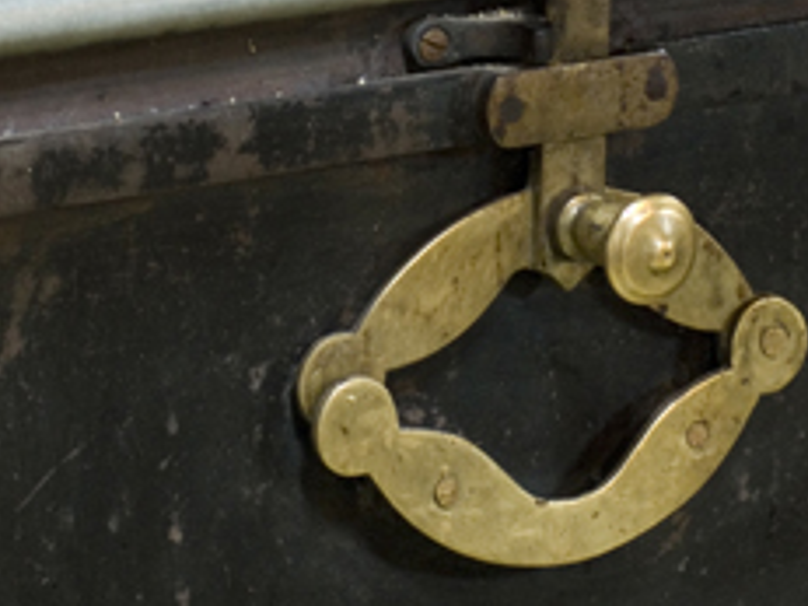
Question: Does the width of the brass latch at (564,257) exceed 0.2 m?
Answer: Nope.

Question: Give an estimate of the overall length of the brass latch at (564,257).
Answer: 0.20 m.

